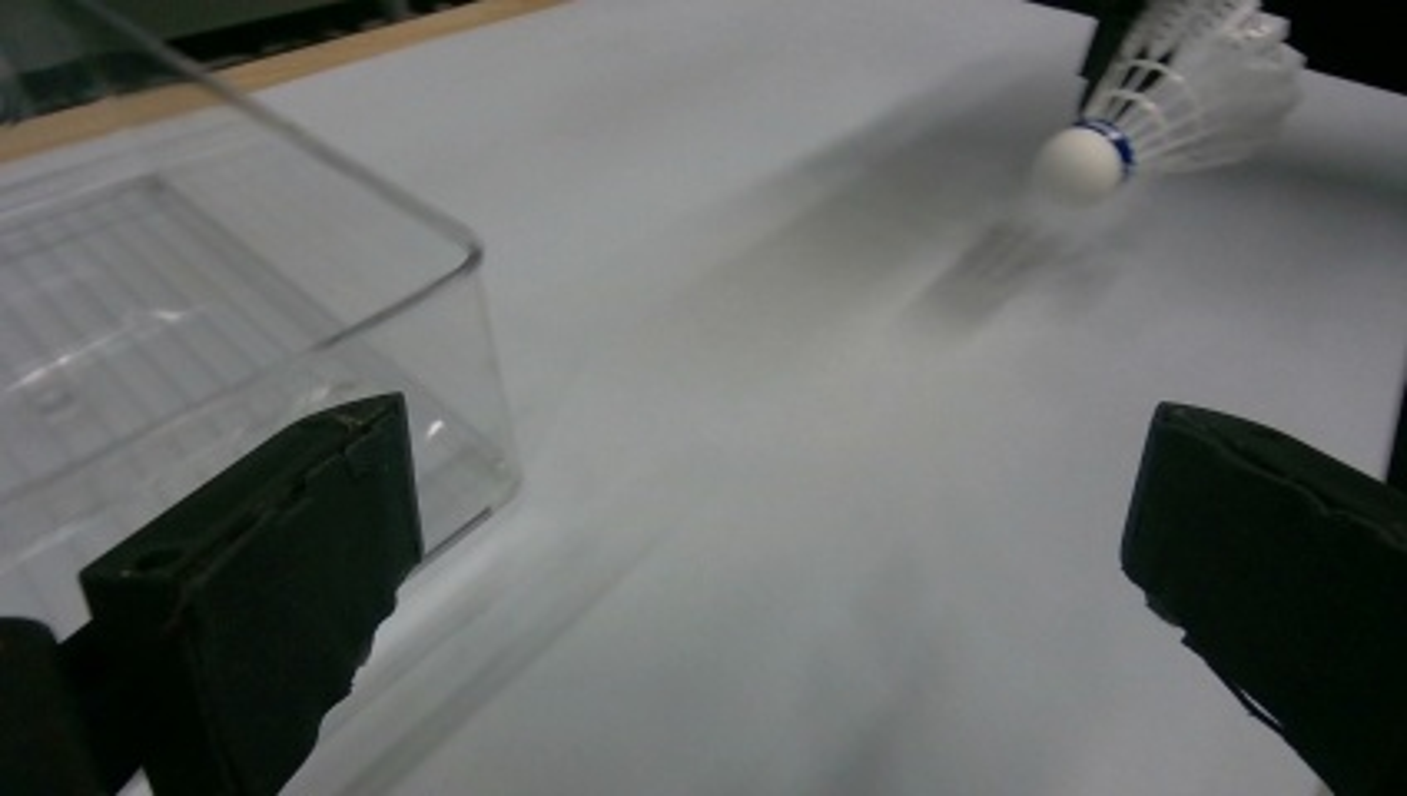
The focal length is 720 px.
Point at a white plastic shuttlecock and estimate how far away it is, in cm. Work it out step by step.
Position in the image: (1192, 94)
Edges: (1110, 67), (1233, 158)
Span in pixels = √((1233 − 1110)² + (158 − 67)²) = 153 px
Actual span ≈ 5.0 cm
Depth = focal length × actual span / span in pixels = 720 × 5.0 / 153 = 23.5 cm
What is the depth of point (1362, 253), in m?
0.310
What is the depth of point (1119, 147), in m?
0.219
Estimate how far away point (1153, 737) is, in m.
0.161
